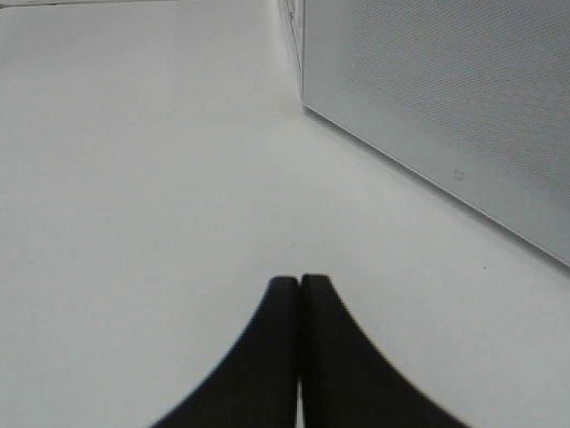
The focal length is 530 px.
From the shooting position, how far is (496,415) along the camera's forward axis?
0.350 meters

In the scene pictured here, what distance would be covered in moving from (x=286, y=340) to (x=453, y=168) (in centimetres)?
32.9

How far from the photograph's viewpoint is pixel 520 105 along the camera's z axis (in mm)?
314

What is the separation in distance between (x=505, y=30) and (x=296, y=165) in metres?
0.233

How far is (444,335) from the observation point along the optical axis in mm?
384

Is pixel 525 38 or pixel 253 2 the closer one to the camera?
pixel 525 38

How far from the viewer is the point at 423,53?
360 millimetres

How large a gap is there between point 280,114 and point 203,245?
6.85 inches

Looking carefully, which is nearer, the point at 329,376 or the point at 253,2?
the point at 329,376

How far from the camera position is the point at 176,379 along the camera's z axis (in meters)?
0.369

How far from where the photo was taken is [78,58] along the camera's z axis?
0.605 meters

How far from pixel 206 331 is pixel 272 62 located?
330mm

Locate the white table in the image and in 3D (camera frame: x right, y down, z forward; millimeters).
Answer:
(118,156), at (-157, -55, 504)

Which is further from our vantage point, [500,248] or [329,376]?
[500,248]

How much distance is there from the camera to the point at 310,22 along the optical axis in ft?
1.489

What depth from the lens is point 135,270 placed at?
0.424 metres

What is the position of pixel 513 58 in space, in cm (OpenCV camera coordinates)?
(13.2, -9.0, 30.2)

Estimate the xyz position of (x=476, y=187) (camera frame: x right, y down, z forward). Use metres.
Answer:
(0.137, -0.019, 0.379)
